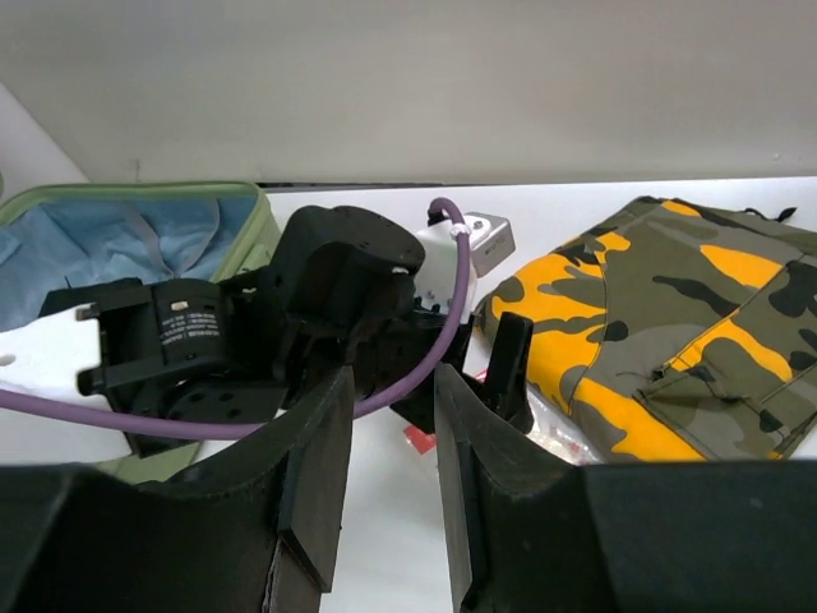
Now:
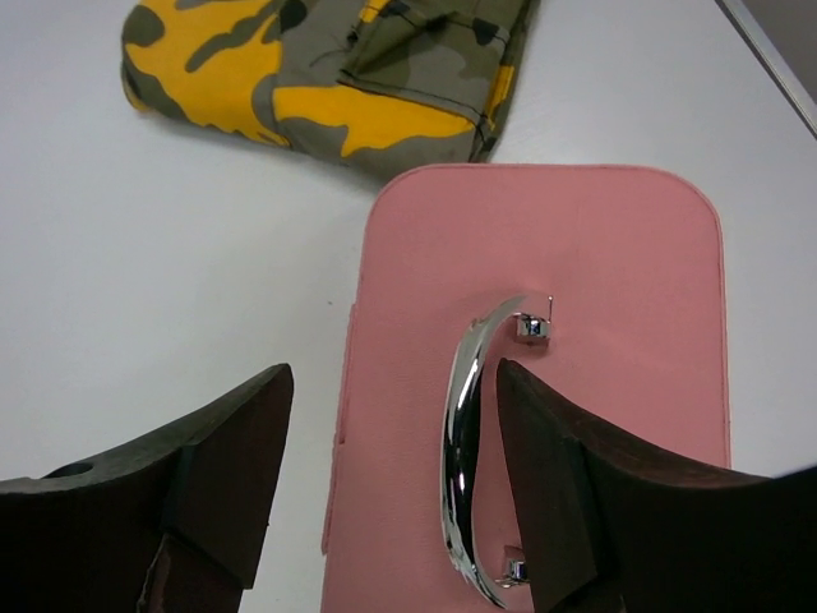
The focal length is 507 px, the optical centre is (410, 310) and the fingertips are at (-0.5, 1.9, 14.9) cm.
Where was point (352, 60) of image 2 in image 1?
[651, 389]
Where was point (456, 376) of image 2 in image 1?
out of view
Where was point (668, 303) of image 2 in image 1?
out of view
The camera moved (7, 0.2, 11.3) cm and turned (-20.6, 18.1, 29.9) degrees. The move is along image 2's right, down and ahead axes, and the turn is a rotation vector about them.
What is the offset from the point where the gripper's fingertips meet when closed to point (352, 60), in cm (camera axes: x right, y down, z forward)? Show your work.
Match in image 1: (651, 389)
Lens distortion: small
Without the rotation = (651, 389) rotated by (20.6, -18.1, -29.9) degrees = (447, 127)
Shift in x = 447 - 352 = 95 px
Pixels from centre = 447 - 410 = 37 px
Depth = (focal length * move right - pixels from centre * move ahead) / shift = (507 * 7 - 37 * 11.3) / 95 = (3549 - 418.1) / 95 = 3130.9 / 95 = 33.0 cm
Right of the camera ≈ -3.8 cm
Down from the camera ≈ -16.4 cm
From the fingertips = (right, down, depth) - fingertips = (-3.8, -16.4, 33.0) - (-0.5, 1.9, 14.9) = (-3.3, -18.3, 18.1) cm
Would closing now pinch that exact spot? no
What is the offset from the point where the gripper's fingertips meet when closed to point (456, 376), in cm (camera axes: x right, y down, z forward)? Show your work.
Match in image 1: out of view, so can't triangulate
Depth by eye ≈ 13.5 cm
Right of the camera = (x - centre x) * depth / focal length = (456 - 410) * 13.5 / 507 = 1.2 cm
Down from the camera = (y - centre y) * depth / focal length = (376 - 310) * 13.5 / 507 = 1.8 cm
From the fingertips = (right, down, depth) - fingertips = (1.2, 1.8, 13.5) - (-0.5, 1.9, 14.9) = (1.7, -0.1, -1.4) cm
Would closing now pinch that exact spot? maybe
